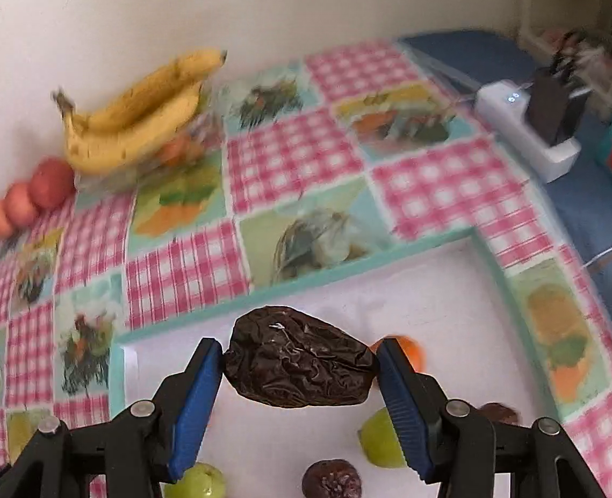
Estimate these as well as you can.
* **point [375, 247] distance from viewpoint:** 25 centimeters
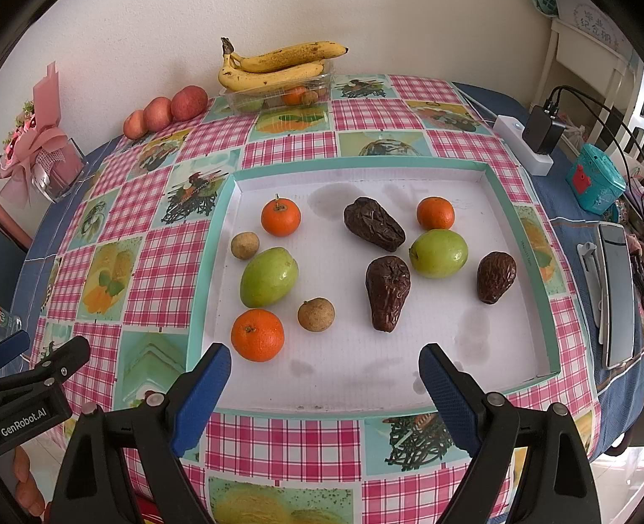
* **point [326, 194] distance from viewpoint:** 26 centimeters
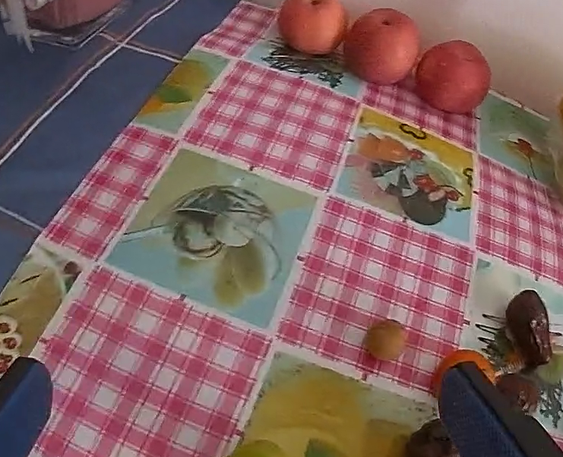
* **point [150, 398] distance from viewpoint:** 24 centimeters
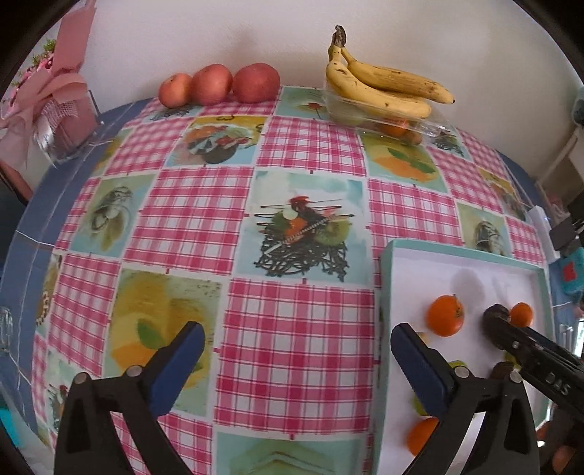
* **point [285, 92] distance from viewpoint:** 32 centimeters
